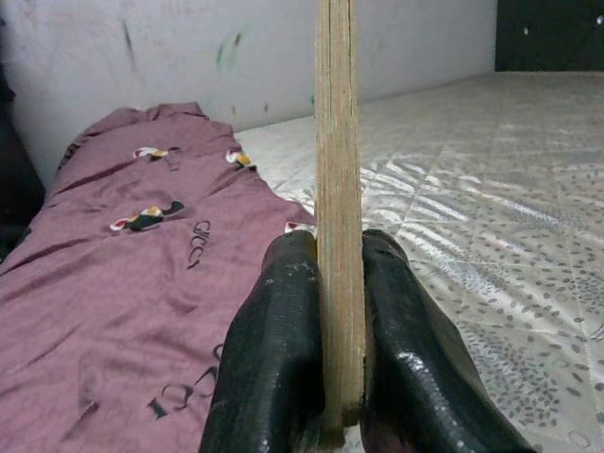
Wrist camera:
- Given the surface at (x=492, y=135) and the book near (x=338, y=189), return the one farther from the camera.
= surface at (x=492, y=135)
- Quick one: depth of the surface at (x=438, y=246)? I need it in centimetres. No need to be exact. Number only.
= 47
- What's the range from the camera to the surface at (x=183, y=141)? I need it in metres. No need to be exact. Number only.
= 1.11
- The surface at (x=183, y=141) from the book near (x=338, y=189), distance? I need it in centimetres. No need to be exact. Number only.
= 112
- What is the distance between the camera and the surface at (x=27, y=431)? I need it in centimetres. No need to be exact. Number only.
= 28
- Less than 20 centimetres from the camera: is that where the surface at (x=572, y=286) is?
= no
